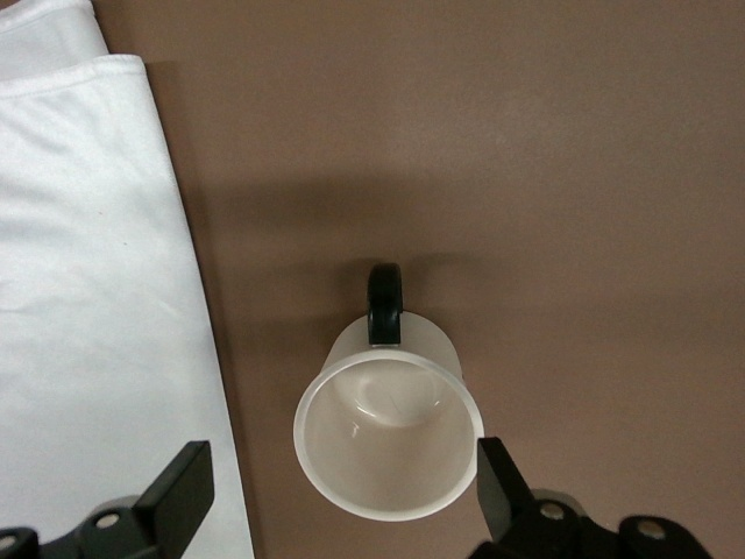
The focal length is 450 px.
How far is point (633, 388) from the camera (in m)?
0.294
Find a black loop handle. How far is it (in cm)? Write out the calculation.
Pixel: (384, 282)
Endpoints: (383, 264), (386, 344)
Span in the image = sqrt((386 - 383)^2 + (344 - 264)^2) = 80 px
True span ≈ 4.3 cm
Depth = focal length * true span / span in the image = 450 * 4.3 / 80 = 24.2 cm
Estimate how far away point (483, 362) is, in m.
0.299
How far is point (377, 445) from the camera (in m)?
0.293
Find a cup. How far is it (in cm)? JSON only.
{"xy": [389, 425], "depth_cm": 31.2}
